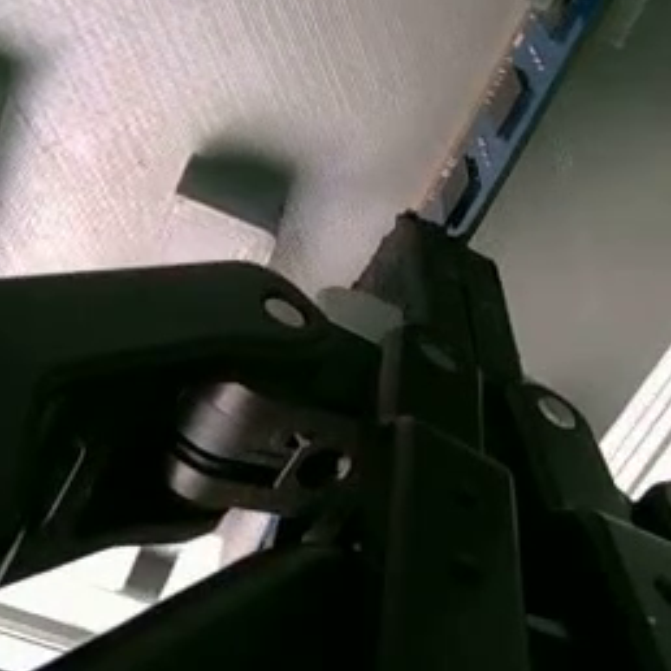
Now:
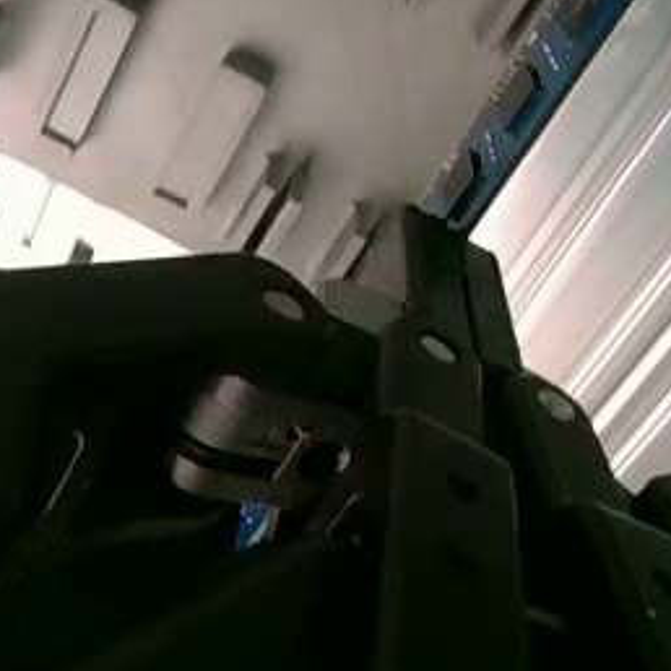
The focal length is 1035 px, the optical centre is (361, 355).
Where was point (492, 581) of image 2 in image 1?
on the gripper
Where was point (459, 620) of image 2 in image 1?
on the gripper
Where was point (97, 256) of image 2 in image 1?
out of view
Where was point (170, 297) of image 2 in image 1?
on the gripper
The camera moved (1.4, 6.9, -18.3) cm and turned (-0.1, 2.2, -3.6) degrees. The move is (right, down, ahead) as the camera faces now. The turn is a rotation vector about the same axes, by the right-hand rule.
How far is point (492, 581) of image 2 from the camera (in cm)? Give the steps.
In image 1: it moves with the camera, so can't triangulate
Depth ≈ 8.7 cm
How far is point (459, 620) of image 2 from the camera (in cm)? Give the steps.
In image 1: it moves with the camera, so can't triangulate
Depth ≈ 8.1 cm
